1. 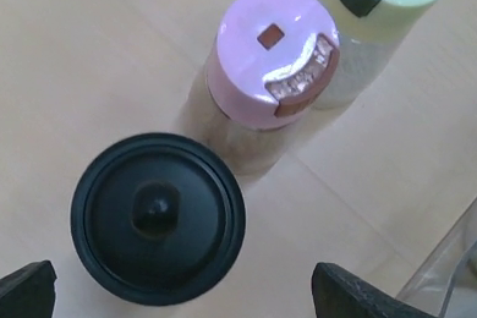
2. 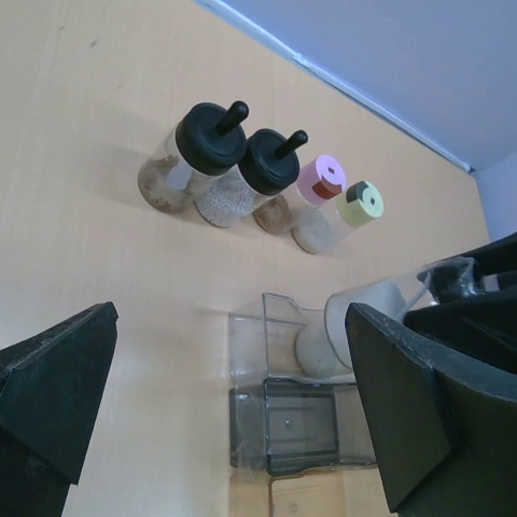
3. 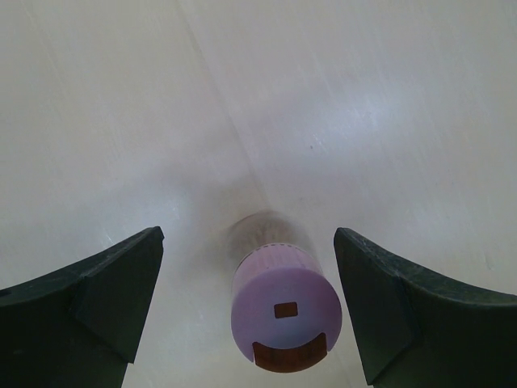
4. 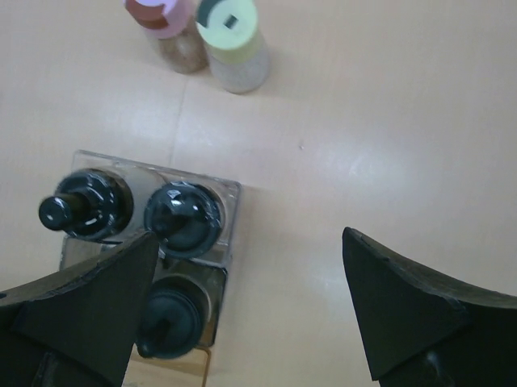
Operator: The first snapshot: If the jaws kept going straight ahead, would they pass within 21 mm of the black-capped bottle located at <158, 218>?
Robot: yes
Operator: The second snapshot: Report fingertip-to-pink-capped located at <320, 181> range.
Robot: 322 mm
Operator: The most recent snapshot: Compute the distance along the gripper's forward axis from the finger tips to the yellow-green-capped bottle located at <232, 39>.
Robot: 163 mm
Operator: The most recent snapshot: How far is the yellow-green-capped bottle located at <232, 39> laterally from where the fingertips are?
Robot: 14 mm to the left
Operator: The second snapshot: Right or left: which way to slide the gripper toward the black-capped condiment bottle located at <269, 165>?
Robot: right
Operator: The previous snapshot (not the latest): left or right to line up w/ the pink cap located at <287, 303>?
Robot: right
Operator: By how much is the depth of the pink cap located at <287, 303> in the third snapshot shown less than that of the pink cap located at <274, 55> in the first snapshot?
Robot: 48 mm
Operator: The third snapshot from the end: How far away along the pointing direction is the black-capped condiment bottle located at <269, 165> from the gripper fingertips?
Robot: 241 mm
